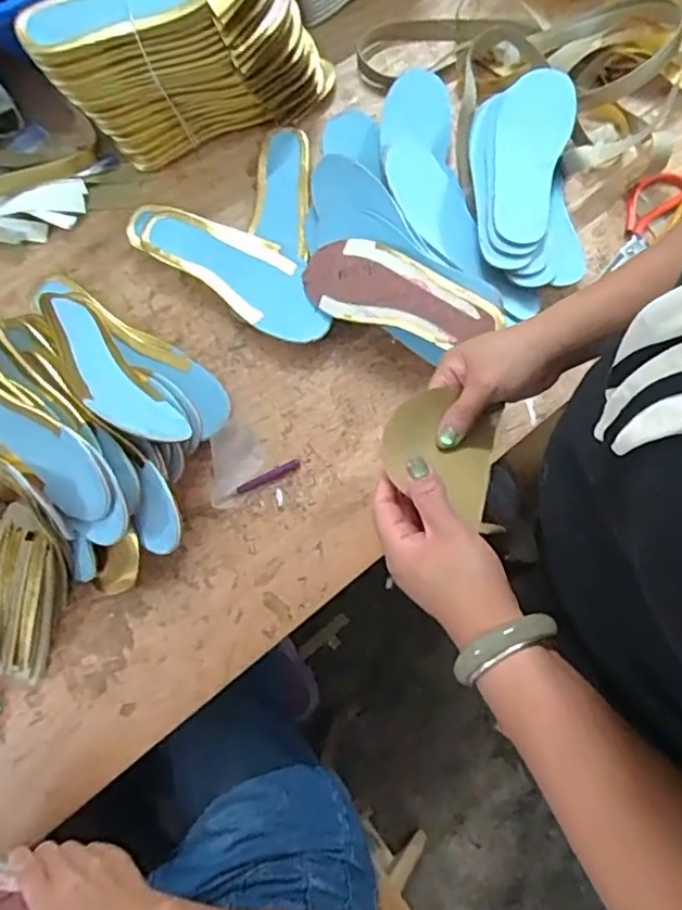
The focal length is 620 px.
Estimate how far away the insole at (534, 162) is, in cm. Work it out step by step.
Opposite edges: (538, 68), (526, 255)
Real size ≈ 21.8 cm
Apparent size = √((538 − 526)² + (255 − 68)²) = 187 px
Distance from the camera = focal length × real size ÷ apparent size = 620 × 21.8 ÷ 187 = 72.3 cm
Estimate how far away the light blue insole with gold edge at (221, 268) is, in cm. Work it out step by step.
Opposite edges: (145, 207), (329, 331)
Real size ≈ 26.0 cm
Apparent size = √((329 − 145)² + (331 − 207)²) = 222 px
Distance from the camera = focal length × real size ÷ apparent size = 620 × 26.0 ÷ 222 = 72.6 cm
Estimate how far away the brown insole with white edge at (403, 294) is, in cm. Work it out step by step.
Opposite edges: (307, 263), (503, 325)
Real size ≈ 21.9 cm
Apparent size = √((503 − 307)² + (325 − 263)²) = 206 px
Distance from the camera = focal length × real size ÷ apparent size = 620 × 21.9 ÷ 206 = 65.9 cm
